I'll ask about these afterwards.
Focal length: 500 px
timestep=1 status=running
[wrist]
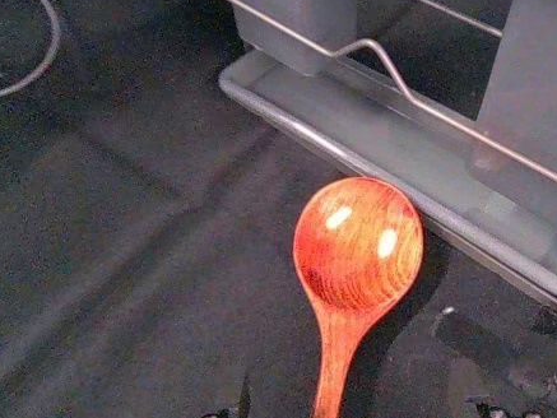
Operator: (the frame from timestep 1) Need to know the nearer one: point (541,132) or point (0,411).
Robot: Point (541,132)
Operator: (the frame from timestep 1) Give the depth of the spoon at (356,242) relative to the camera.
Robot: Roughly 24.4 centimeters
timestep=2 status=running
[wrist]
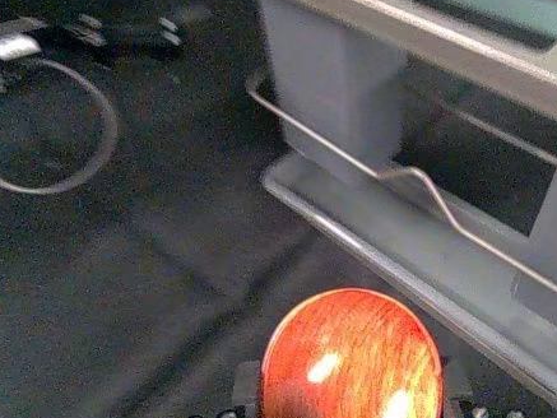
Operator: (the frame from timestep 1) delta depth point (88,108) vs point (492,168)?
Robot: Roughly 12.2 centimeters
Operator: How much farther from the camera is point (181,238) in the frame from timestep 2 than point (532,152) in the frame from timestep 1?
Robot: 13.2 centimeters
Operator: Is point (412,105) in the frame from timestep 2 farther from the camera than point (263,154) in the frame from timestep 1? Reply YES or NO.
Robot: YES
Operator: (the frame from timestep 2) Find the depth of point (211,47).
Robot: Roughly 44.6 centimeters
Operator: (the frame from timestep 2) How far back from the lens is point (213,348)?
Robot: Roughly 27.2 centimeters
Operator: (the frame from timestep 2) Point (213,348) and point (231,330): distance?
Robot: Roughly 1.3 centimeters
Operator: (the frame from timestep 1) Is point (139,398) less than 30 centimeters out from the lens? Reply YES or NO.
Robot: YES
